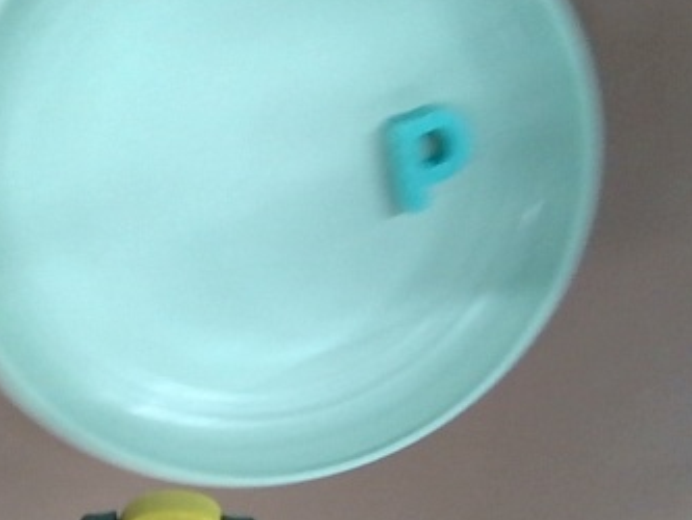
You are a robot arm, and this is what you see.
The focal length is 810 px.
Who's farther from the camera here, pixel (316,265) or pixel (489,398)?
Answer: pixel (489,398)
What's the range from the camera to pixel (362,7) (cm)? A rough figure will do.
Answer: 24 centimeters
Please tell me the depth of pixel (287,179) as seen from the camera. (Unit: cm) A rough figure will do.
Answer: 26 centimeters
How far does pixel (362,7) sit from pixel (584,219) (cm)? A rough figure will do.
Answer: 10 centimeters
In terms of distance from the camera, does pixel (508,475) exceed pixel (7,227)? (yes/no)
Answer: yes
